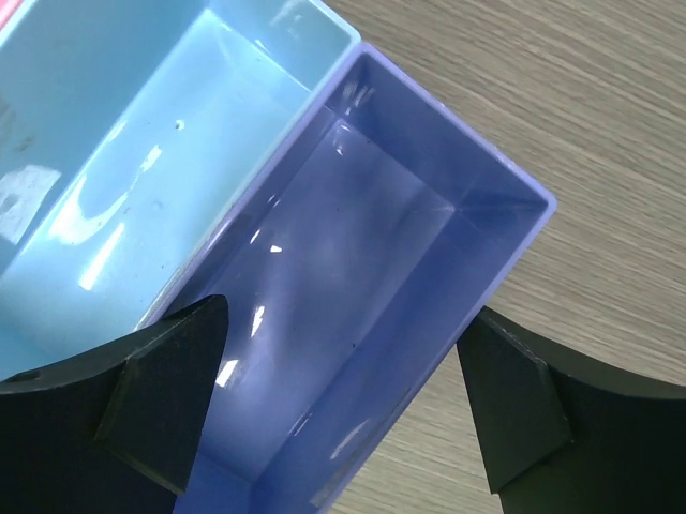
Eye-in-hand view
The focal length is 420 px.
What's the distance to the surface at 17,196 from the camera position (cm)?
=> It's 16.6cm away.
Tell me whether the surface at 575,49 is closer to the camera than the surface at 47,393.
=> no
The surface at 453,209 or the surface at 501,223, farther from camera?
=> It's the surface at 453,209.
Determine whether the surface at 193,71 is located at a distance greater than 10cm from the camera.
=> yes
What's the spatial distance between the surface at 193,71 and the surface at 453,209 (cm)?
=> Estimated: 12.9cm.
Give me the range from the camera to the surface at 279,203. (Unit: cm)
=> Looks like 18.5cm.
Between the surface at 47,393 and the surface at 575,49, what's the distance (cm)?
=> 23.3cm
